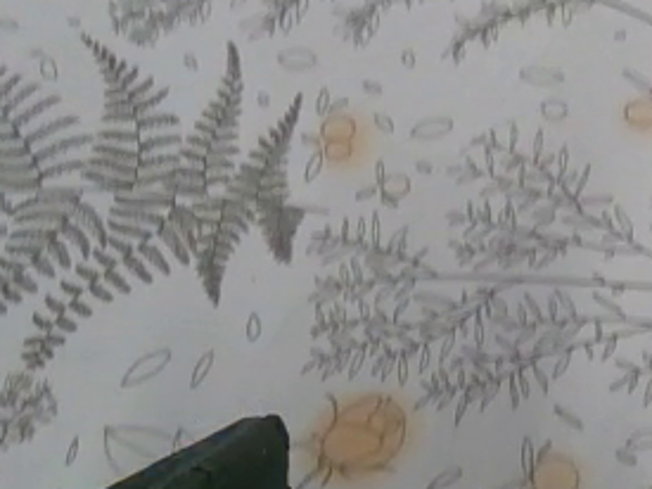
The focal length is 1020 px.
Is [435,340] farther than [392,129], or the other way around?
[392,129]

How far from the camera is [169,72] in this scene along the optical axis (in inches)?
11.76

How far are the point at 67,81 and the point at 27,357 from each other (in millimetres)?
81

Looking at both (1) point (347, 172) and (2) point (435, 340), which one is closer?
(2) point (435, 340)

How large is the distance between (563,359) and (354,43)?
0.110 meters

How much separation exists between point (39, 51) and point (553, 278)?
163 mm

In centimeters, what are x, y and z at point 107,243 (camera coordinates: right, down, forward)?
(-5.2, 0.0, 27.7)

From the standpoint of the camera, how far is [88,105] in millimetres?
300

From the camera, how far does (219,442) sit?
0.138 metres

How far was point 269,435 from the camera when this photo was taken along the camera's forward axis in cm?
15.1

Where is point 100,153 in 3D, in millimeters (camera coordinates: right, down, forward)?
(-56, -23, 291)

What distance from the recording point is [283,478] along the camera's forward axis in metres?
0.157

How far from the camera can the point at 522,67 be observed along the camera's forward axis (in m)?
0.268

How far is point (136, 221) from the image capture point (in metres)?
0.278

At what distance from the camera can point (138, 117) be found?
0.294m

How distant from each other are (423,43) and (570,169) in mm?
58

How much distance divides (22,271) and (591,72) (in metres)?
0.151

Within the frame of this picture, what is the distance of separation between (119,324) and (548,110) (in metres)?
0.117

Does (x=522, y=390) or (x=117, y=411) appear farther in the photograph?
(x=117, y=411)

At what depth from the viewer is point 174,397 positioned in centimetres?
25.0

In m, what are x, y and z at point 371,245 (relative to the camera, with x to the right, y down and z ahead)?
(0.012, 0.000, 0.254)
